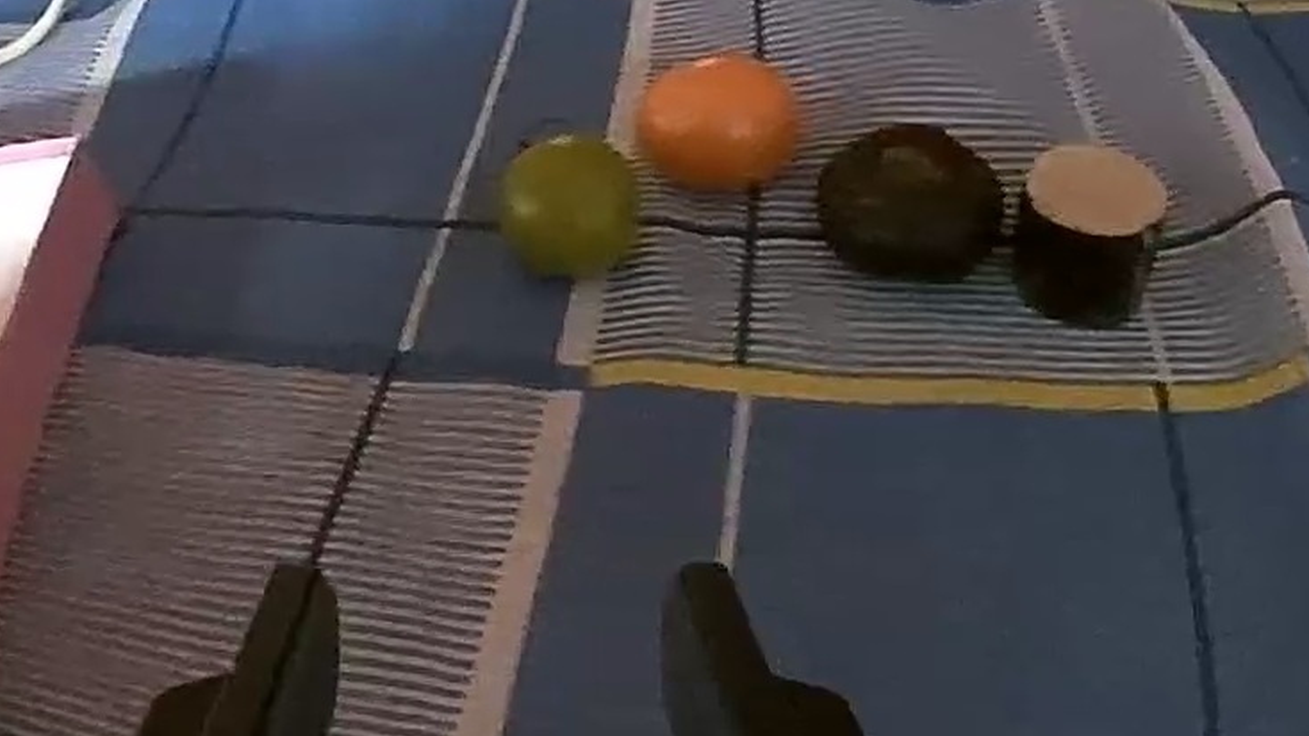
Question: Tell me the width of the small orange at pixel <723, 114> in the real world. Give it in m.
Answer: 0.039 m wide.

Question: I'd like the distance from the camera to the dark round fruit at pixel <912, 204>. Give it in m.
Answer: That's 0.226 m.

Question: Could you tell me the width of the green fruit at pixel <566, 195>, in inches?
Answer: Roughly 1.2 in.

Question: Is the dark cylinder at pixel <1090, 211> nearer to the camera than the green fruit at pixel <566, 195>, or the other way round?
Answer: The dark cylinder is in front.

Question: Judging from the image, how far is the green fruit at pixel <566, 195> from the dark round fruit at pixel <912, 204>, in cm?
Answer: Around 7.7 cm.

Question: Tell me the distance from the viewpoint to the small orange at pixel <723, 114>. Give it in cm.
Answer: 25.2 cm from the camera.

